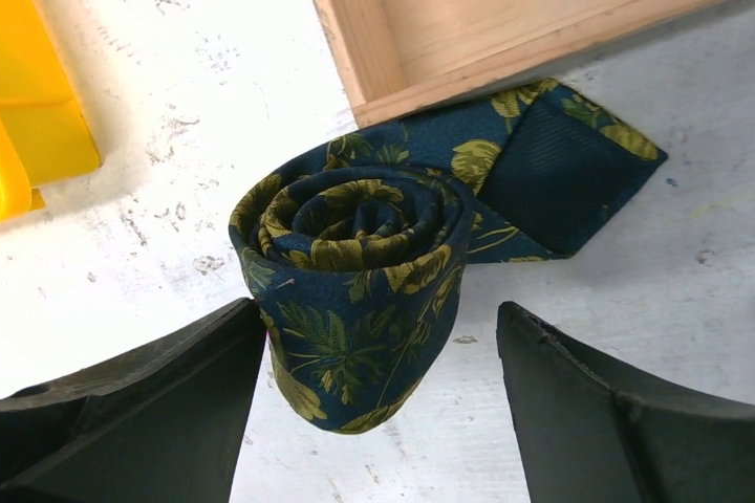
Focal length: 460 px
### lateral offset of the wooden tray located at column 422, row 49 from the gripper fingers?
0.015 m right

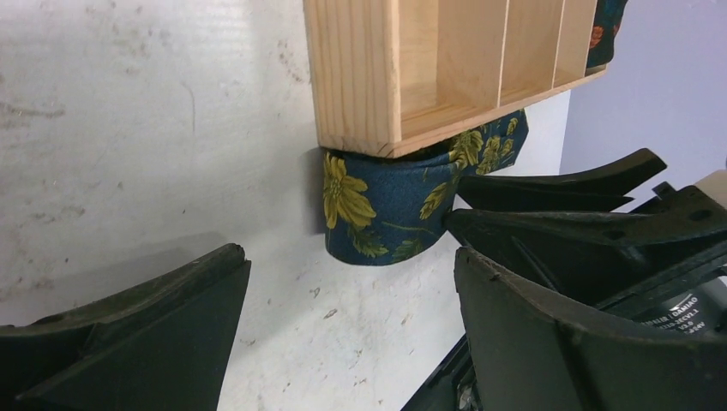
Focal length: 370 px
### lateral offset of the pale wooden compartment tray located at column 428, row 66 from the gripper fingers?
0.048 m right

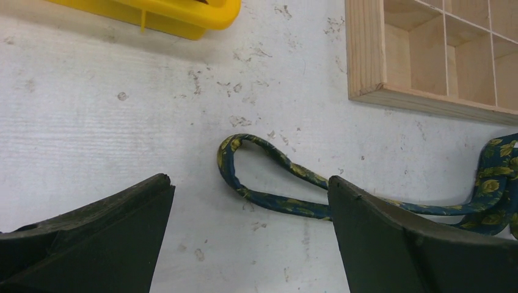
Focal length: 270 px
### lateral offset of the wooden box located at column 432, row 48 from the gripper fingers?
0.226 m right

